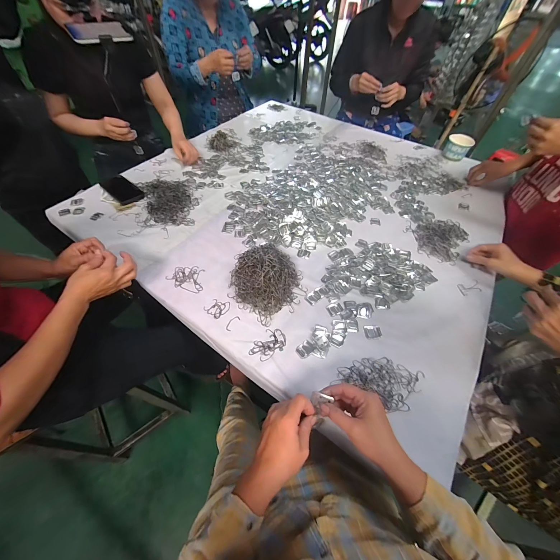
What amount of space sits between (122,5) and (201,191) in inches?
42.82

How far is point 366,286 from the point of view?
613mm

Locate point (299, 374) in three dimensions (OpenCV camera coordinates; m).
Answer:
(0.040, 0.191, 0.487)

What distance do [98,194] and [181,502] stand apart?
1.192m

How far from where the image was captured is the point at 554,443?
0.431 metres

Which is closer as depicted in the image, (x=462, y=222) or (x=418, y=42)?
(x=462, y=222)

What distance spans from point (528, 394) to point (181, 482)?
3.885 feet

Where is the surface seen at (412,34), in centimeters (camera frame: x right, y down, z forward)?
(57.0, -105.7, 103.6)

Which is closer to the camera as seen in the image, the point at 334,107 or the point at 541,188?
the point at 541,188

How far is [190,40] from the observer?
1062mm

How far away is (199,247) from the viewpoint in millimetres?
688

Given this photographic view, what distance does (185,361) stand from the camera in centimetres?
92.6

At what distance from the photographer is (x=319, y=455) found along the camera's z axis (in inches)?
19.72

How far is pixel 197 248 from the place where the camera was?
0.685 meters

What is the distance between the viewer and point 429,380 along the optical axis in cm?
47.8

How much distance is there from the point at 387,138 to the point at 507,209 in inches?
23.06

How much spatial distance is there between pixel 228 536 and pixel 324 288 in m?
0.462

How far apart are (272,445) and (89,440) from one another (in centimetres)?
109.0

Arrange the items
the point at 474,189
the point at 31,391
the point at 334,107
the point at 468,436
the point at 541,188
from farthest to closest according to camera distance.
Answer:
the point at 334,107 → the point at 474,189 → the point at 541,188 → the point at 468,436 → the point at 31,391

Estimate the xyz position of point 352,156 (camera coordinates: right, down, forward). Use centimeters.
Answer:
(30.3, -51.4, 100.4)

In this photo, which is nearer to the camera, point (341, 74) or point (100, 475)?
point (100, 475)

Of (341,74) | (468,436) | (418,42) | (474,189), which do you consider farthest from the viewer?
(341,74)

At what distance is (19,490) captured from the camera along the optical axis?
0.867m
